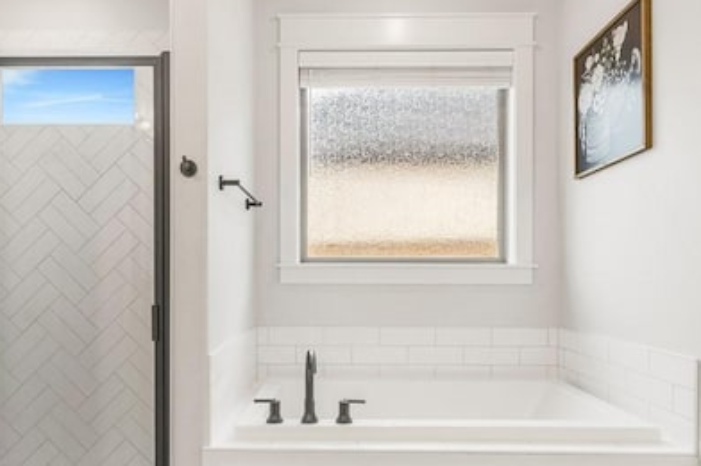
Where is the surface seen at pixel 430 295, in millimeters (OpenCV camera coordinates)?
(394, 313, 3340)

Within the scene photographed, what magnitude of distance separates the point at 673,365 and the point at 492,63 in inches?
68.7

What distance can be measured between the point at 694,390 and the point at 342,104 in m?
2.11

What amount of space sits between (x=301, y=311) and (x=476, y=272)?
89cm

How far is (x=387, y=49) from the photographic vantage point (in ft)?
11.0

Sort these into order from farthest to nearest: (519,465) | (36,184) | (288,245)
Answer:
(288,245)
(36,184)
(519,465)

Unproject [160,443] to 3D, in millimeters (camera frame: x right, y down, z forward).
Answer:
(-639, 708, 2209)

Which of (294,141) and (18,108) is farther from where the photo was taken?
(294,141)

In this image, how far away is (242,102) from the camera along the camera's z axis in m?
2.96

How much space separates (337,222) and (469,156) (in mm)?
752

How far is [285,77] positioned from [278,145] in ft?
1.08

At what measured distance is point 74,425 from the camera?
8.74 feet

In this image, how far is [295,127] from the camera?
11.0 feet

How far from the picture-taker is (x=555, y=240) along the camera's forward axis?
336 cm

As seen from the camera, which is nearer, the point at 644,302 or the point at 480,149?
the point at 644,302

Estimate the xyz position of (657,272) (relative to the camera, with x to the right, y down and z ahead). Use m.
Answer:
(1.07, 0.14, 2.36)

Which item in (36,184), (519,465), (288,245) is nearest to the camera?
(519,465)

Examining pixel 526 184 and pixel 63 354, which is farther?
pixel 526 184

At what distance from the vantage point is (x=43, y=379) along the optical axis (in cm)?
254

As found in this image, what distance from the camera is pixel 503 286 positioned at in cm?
335

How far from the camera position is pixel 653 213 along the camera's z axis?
7.91 feet

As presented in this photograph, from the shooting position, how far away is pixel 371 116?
3482 mm

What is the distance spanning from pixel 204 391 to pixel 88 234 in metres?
0.85
